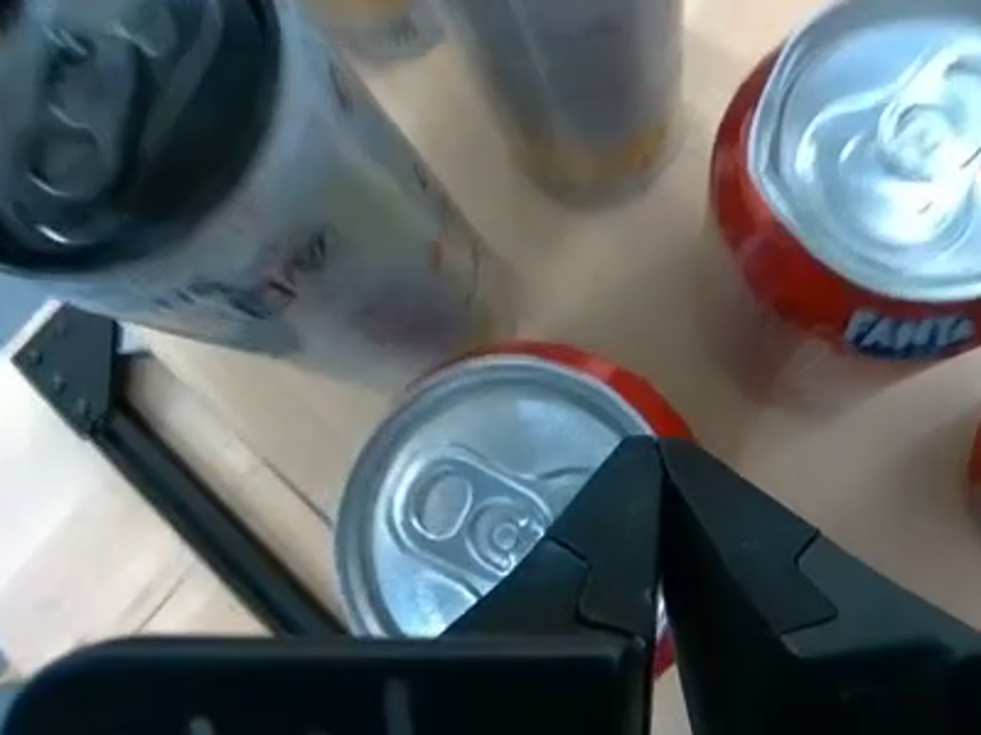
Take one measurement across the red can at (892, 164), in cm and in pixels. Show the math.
Actual span ≈ 6.0 cm
Endpoints: (831, 5), (963, 349)
Span in the image = √((963 - 831)² + (349 - 5)²) = 368 px
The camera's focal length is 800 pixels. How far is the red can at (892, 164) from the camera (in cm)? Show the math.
Distance = focal length · actual span / span in the image = 800 · 6.0 / 368 = 13.0 cm
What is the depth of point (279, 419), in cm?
25.6
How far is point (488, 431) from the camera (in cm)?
12.1
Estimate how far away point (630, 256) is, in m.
0.25
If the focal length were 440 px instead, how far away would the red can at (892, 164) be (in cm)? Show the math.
Distance = focal length · actual span / span in the image = 440 · 6.0 / 368 = 7.2 cm
